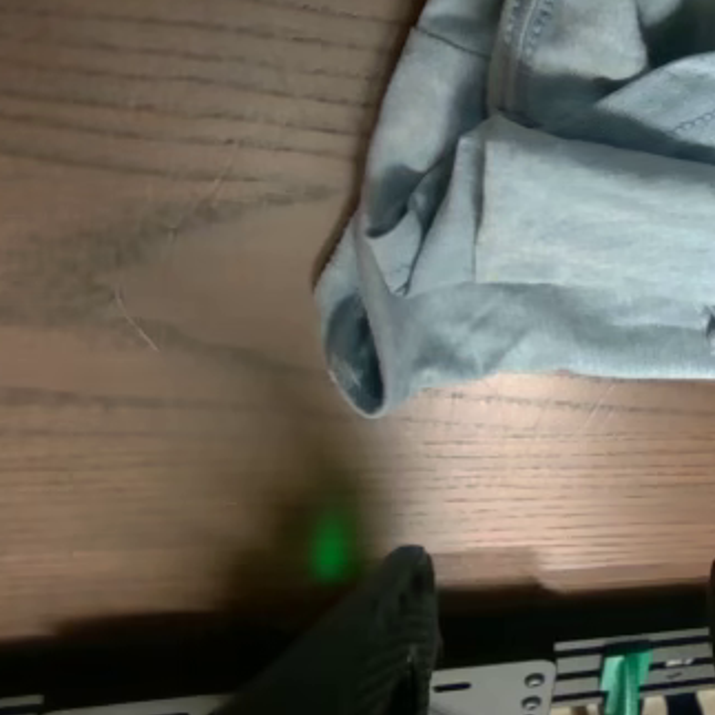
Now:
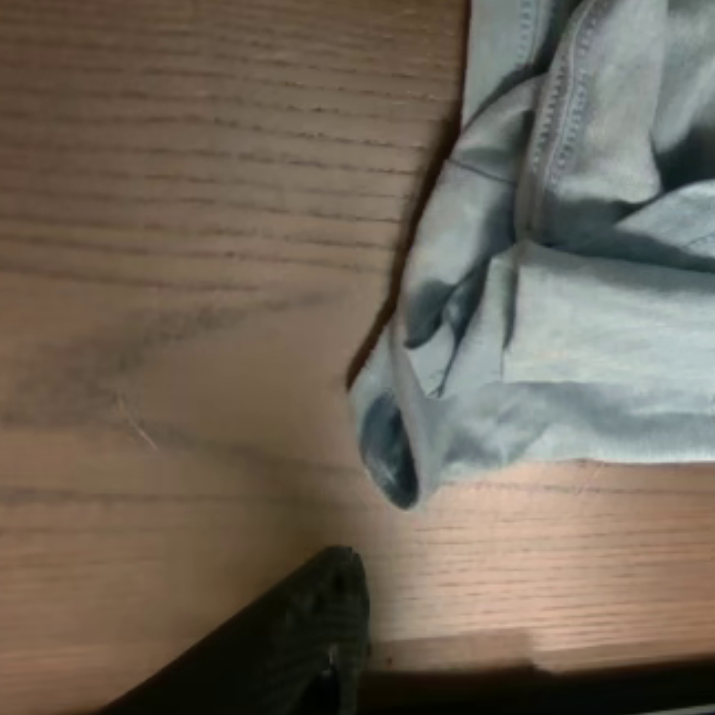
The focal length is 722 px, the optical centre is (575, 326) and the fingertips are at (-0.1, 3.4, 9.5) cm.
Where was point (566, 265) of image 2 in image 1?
[538, 142]
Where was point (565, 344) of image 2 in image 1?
[538, 236]
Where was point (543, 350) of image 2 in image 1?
[514, 242]
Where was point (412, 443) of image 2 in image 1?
[377, 345]
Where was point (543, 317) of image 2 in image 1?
[514, 203]
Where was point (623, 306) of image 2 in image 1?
[601, 193]
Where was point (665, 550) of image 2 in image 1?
[677, 471]
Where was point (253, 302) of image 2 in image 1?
[255, 194]
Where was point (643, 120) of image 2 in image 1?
out of view
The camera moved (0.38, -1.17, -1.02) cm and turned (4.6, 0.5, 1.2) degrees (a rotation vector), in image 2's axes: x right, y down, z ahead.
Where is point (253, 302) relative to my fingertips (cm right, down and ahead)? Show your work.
In image 1: (255, 194)
Lens distortion: small
With the camera's turn undone = (255, 194) rotated by (-4.6, -0.5, -1.2) degrees = (249, 259)
Parallax in y = 259 - 302 = -43 px
Pixels from centre = 259 - 326 = -67 px
Depth = (focal length · move down - pixels from centre · move ahead) / parallax = (722 · (-1.17) - (-67) · (-1.02)) / (-43) = (-844.74 - 68.34) / (-43) = -913.08 / (-43) = 21.2 cm
Right of the camera = (x - centre x) · depth / focal length = (253 - 575) · 21.2 / 722 = -9.5 cm
Down from the camera = (y - centre y) · depth / focal length = (302 - 326) · 21.2 / 722 = -0.7 cm
Offset = (right, down, depth) - fingertips = (-9.5, -0.7, 21.2) - (-0.1, 3.4, 9.5) = (-9.4, -4.1, 11.7) cm
If I closed now, would that point be between the fingertips? no
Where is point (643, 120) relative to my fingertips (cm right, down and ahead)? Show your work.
In image 1: out of view, so can't triangulate
Depth by eye ≈ 19.6 cm
Right of the camera = (x - centre x) · depth / focal length = (643 - 575) · 19.6 / 722 = 1.8 cm
Down from the camera = (y - centre y) · depth / focal length = (120 - 326) · 19.6 / 722 = -5.6 cm
Offset = (right, down, depth) - fingertips = (1.8, -5.6, 19.6) - (-0.1, 3.4, 9.5) = (1.9, -9.0, 10.1) cm
If I closed now, would that point be between the fingertips? no
